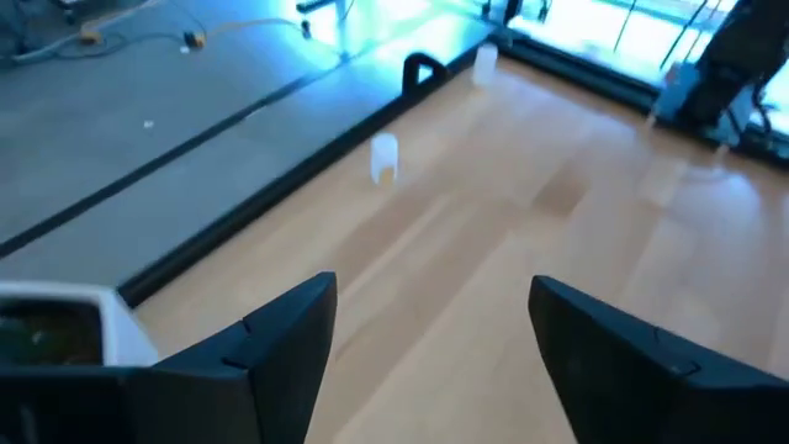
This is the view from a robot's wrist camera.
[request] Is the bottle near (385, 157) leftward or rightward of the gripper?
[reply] left
